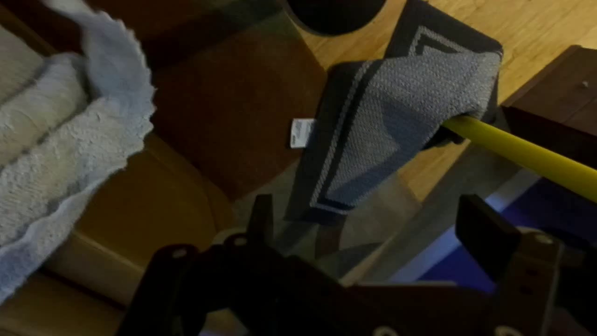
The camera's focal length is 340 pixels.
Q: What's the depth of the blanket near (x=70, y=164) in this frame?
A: approximately 33.7 cm
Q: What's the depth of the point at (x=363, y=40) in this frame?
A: approximately 114.3 cm
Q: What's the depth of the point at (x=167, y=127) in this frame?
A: approximately 105.5 cm
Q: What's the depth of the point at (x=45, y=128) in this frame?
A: approximately 34.5 cm
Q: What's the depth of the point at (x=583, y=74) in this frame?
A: approximately 129.6 cm
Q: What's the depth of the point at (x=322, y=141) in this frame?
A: approximately 120.9 cm
